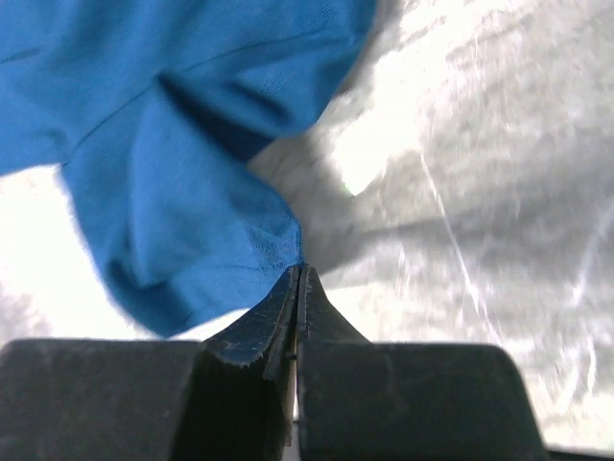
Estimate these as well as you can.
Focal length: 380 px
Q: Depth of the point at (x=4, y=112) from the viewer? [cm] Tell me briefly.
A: Roughly 21.9 cm from the viewpoint.
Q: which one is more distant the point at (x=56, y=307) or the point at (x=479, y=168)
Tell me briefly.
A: The farther one is the point at (x=56, y=307).
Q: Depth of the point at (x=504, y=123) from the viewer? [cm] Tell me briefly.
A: 12.6 cm, roughly.
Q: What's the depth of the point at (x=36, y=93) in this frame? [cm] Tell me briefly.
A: It's roughly 19.2 cm from the lens.
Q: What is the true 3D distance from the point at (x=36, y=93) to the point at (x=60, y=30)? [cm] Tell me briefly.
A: ~4.3 cm
